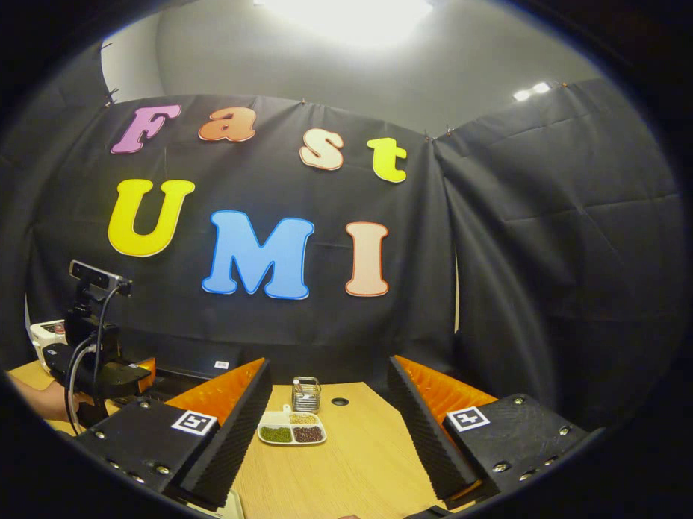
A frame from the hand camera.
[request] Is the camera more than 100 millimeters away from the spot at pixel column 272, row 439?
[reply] yep
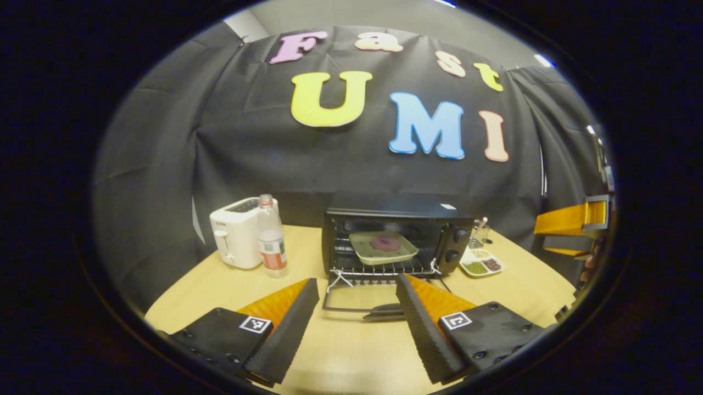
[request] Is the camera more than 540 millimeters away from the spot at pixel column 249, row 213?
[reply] nope
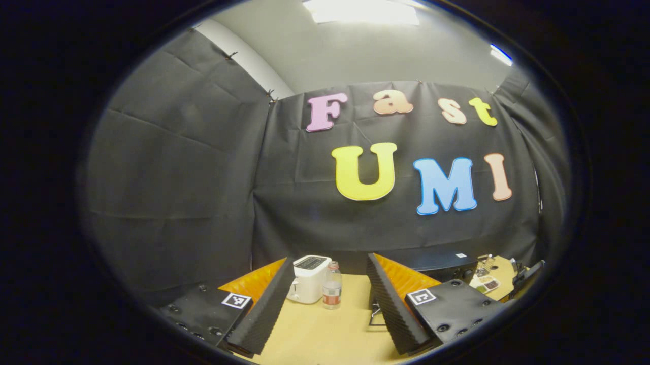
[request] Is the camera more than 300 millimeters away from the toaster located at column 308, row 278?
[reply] yep
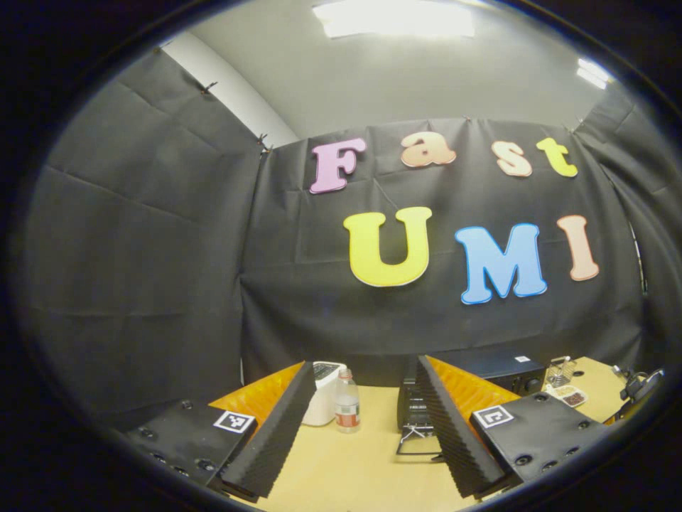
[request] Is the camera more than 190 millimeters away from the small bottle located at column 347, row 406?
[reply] yep
